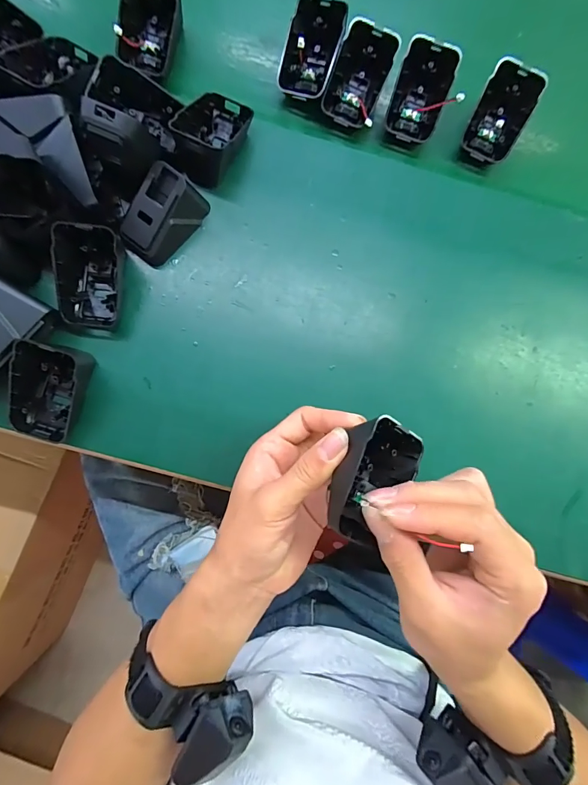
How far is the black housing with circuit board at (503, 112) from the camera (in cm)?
32.8
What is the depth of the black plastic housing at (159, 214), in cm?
29.3
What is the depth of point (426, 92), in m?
0.313
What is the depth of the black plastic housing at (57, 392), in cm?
27.2
